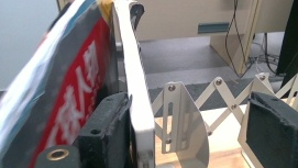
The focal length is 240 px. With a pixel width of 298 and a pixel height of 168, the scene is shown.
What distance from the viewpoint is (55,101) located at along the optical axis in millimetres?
116

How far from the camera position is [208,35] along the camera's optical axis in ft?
5.282

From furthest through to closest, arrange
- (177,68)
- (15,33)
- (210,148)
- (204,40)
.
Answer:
(204,40)
(177,68)
(15,33)
(210,148)

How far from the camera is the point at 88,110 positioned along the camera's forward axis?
0.153m

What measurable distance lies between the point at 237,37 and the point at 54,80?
1.775m

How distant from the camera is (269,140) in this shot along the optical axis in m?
0.081

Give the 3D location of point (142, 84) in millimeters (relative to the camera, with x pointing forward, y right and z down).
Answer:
(102, -3, 0)

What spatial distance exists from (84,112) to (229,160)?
0.318 m

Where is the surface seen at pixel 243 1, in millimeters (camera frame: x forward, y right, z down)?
(1515, 608, -529)

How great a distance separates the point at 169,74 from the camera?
1856 mm

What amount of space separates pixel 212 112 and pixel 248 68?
1599 millimetres

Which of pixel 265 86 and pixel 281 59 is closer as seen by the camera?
pixel 265 86

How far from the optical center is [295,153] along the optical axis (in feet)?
0.218

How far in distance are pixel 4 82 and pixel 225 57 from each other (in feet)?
5.336

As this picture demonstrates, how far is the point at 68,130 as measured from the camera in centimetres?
12.6

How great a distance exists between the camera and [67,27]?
5.29 inches

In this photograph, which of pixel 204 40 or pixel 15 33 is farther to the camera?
pixel 204 40
